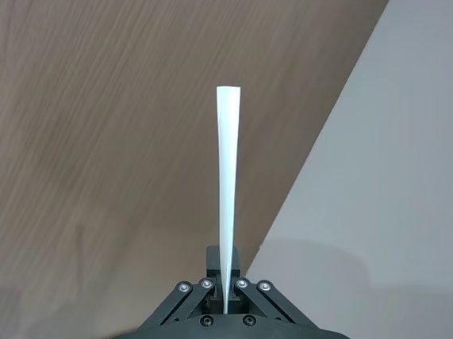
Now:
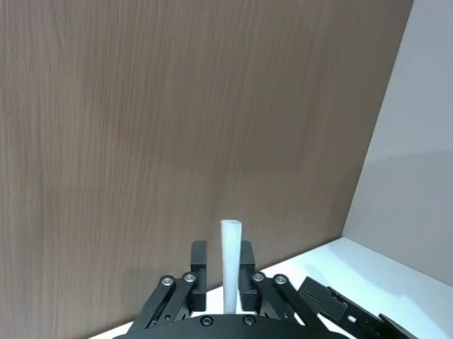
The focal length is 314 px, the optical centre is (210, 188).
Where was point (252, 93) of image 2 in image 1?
[188, 154]
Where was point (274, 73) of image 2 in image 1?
[212, 141]
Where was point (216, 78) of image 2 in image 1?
[159, 132]
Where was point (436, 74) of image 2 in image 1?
[333, 179]
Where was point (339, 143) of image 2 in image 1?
[248, 217]
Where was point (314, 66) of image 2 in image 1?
[245, 145]
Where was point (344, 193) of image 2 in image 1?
[242, 263]
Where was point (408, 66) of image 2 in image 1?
[314, 165]
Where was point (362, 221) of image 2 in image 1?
hidden
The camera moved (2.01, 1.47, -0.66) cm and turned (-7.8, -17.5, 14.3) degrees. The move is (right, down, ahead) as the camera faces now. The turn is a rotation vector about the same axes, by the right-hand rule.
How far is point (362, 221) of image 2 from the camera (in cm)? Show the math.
Same point in image 1: hidden, so can't triangulate
Estimated depth: about 68.6 cm
